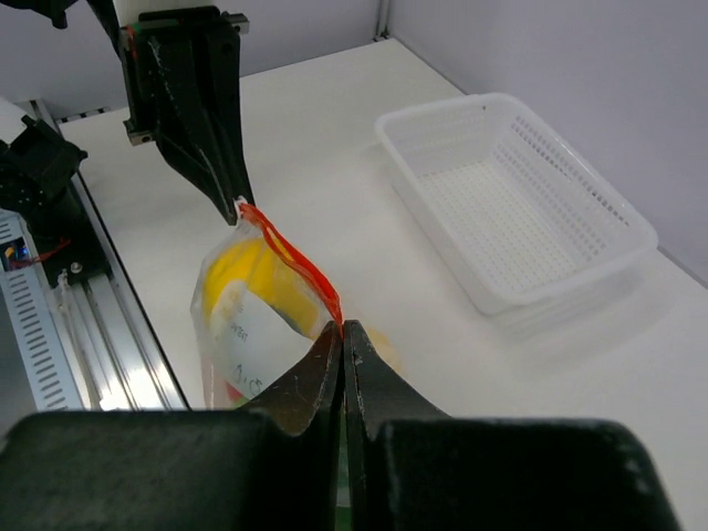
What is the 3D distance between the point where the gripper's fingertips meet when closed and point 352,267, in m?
0.450

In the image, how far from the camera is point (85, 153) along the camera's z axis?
1.770 ft

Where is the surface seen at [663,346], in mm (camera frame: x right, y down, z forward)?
(414, 104, 574)

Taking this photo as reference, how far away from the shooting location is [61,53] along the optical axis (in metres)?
0.700

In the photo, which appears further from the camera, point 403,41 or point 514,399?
point 403,41

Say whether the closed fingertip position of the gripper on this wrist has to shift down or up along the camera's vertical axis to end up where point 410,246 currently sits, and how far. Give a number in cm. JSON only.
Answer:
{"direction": "up", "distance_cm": 5.4}

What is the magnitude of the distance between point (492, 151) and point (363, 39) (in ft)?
1.566

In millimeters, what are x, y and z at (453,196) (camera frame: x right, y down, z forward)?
(158, -117, 693)

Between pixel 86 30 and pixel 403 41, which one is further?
pixel 403 41

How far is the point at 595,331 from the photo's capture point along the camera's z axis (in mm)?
578

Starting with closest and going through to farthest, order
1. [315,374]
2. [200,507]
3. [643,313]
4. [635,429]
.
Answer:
[200,507], [315,374], [635,429], [643,313]

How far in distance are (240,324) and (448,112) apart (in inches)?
21.78

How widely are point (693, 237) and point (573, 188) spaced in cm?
19.7

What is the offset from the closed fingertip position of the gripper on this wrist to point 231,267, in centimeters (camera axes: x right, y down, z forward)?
(-7.1, -2.1, 11.7)

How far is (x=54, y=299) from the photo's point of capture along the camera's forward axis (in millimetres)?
525

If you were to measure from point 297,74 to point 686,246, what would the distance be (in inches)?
29.03

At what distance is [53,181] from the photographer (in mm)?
489

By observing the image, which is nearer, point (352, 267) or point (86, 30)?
point (352, 267)

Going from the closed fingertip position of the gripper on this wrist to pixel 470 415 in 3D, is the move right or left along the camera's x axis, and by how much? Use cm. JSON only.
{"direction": "right", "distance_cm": 13.8}

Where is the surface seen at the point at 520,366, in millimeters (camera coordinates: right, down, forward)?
(207, 121, 537)

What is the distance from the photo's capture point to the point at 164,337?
0.514m

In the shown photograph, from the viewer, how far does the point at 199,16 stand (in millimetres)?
266

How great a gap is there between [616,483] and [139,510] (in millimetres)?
34

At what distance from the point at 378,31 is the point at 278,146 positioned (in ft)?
1.599

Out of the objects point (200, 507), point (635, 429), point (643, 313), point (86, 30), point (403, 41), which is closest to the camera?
point (200, 507)

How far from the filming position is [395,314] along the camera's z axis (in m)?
0.562

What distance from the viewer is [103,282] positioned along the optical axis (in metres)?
0.548
